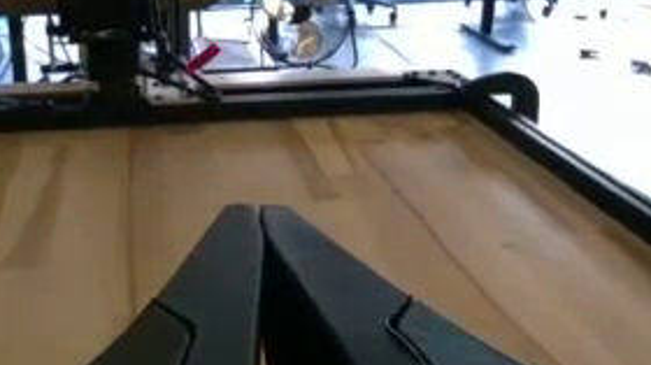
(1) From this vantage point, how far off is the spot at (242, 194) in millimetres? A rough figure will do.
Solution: 611 mm.
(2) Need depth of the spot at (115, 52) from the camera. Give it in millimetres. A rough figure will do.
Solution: 724 mm.
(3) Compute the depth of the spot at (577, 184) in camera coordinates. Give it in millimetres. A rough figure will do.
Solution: 641 mm.
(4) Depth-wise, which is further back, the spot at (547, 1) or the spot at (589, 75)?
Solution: The spot at (547, 1).
